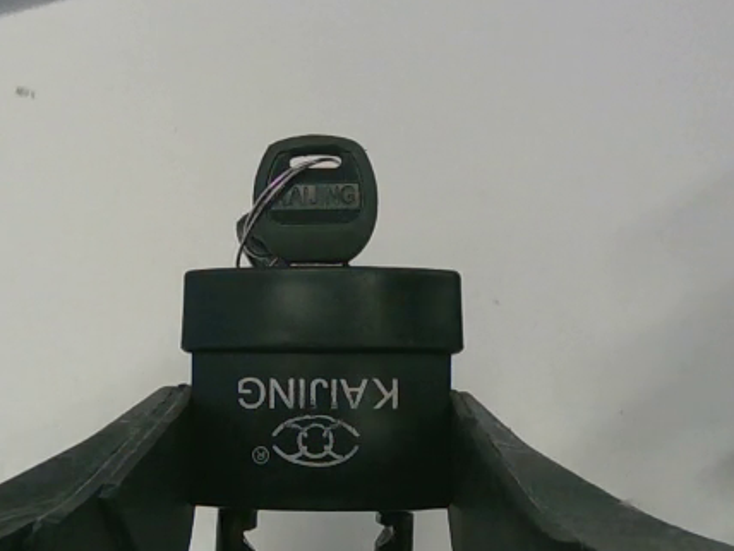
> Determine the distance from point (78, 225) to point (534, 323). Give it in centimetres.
24.8 cm
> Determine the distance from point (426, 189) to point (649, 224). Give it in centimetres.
13.4 cm
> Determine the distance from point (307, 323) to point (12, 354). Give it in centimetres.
24.3 cm
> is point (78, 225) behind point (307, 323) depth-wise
Yes
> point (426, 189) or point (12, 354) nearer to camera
Point (12, 354)
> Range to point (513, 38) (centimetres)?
47.6 cm
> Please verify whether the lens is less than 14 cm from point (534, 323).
No
